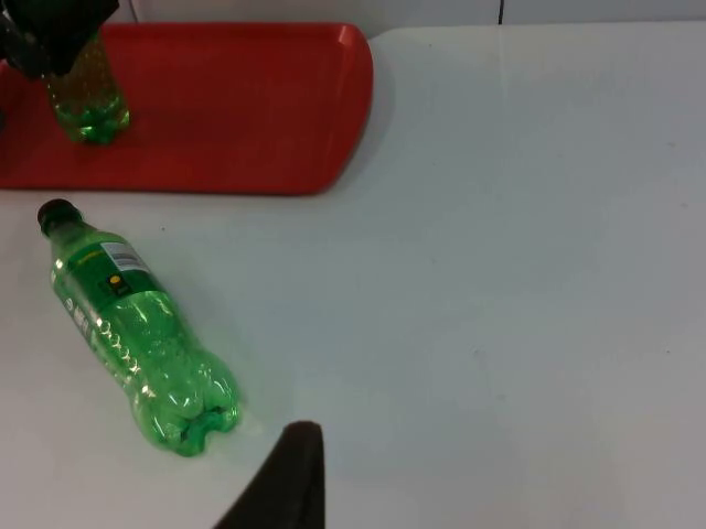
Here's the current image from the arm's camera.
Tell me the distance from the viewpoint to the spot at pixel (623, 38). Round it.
About 69 centimetres.
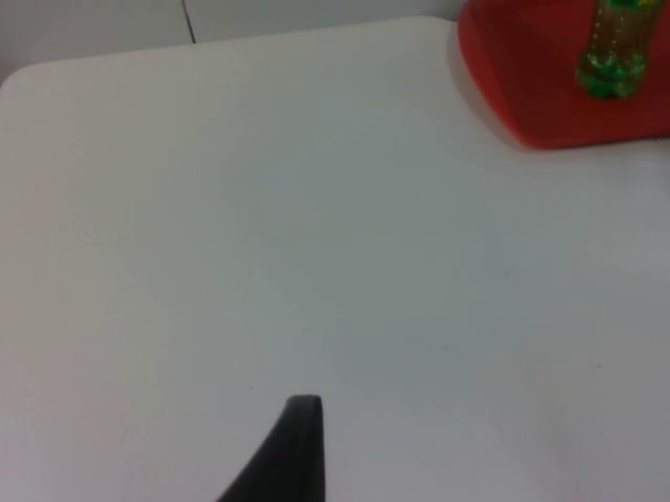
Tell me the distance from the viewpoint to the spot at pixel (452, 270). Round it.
About 50 centimetres.
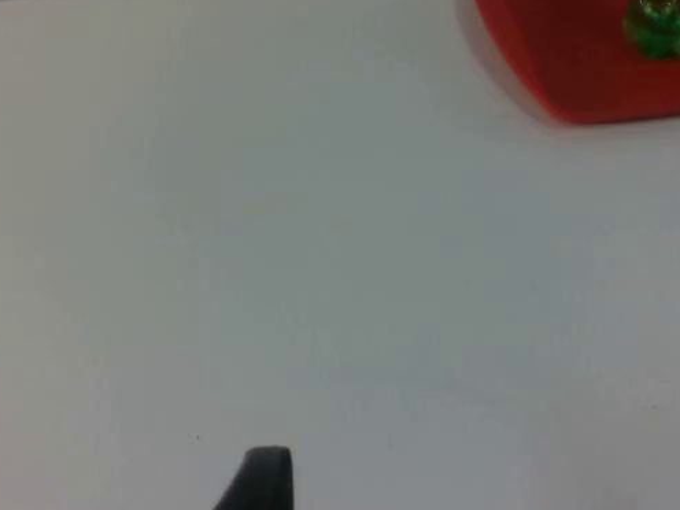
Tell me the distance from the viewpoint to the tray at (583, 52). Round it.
About 64 centimetres.
